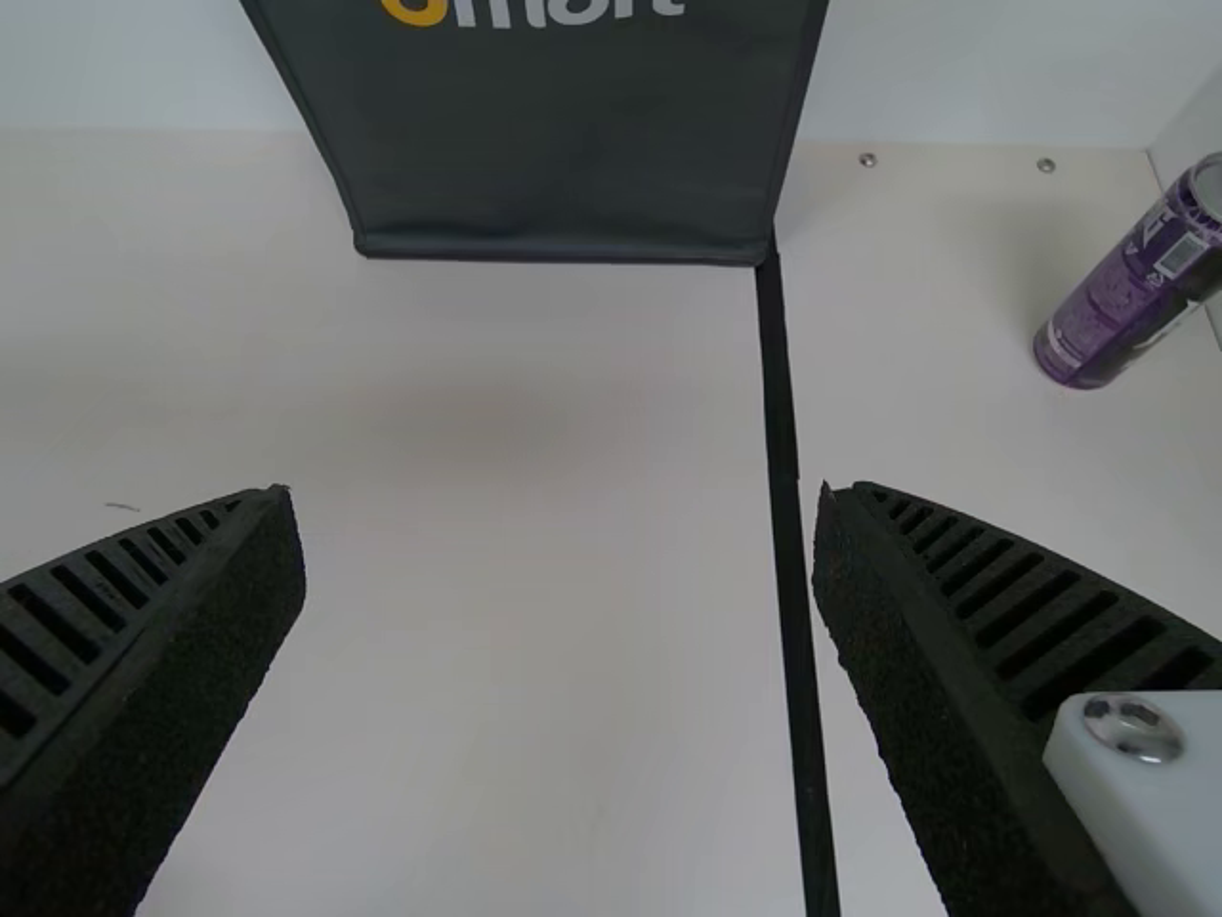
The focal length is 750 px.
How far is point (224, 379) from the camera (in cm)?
48.6
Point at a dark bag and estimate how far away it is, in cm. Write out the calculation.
Location: (485, 128)
Opposite edges: (312, 131), (795, 131)
Apparent size = 795 − 312 = 483 px
Real size ≈ 28.6 cm
Distance from the camera = focal length × real size ÷ apparent size = 750 × 28.6 ÷ 483 = 44.4 cm
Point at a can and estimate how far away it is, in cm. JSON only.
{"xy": [1165, 268], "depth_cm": 40.0}
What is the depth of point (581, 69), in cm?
40.3
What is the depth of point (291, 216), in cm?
54.2
